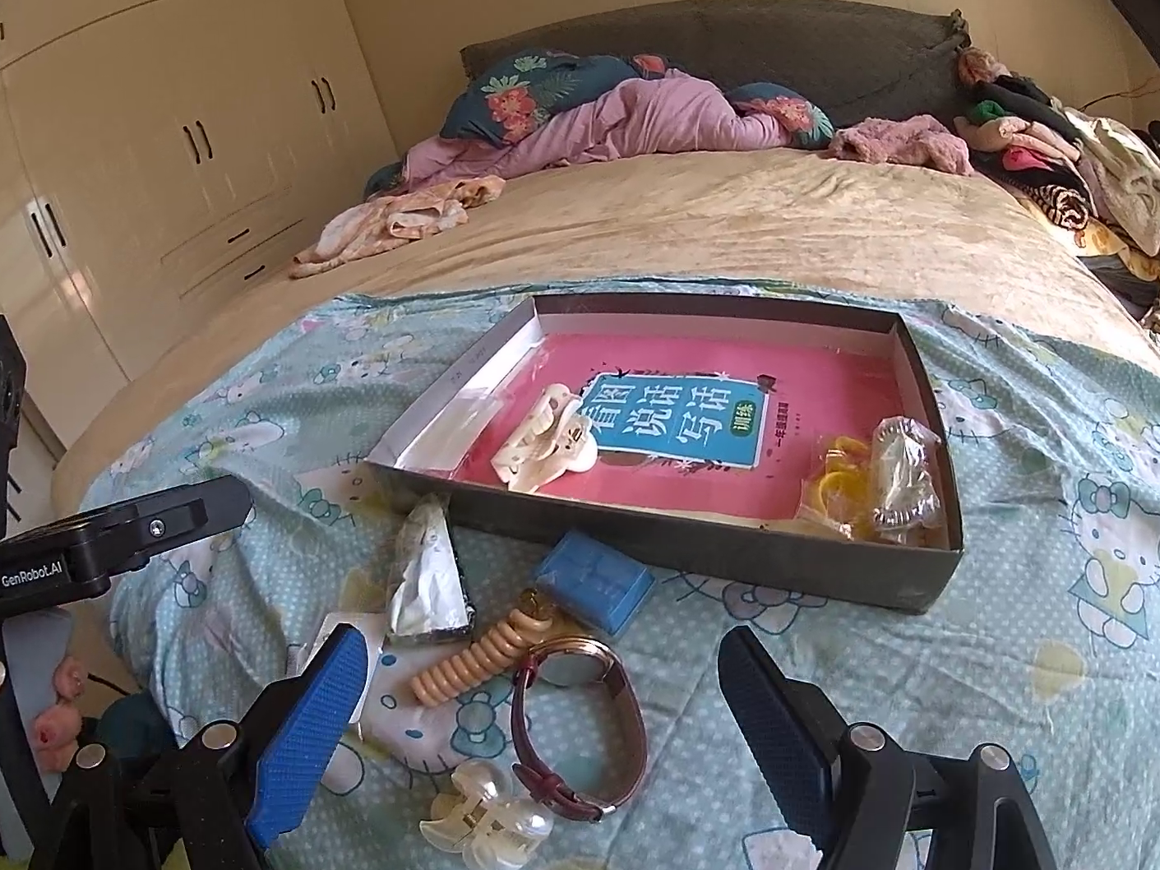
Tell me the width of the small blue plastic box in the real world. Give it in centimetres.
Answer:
It measures about 4.4 cm.
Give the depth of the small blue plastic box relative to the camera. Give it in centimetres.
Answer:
Looks like 20.3 cm.
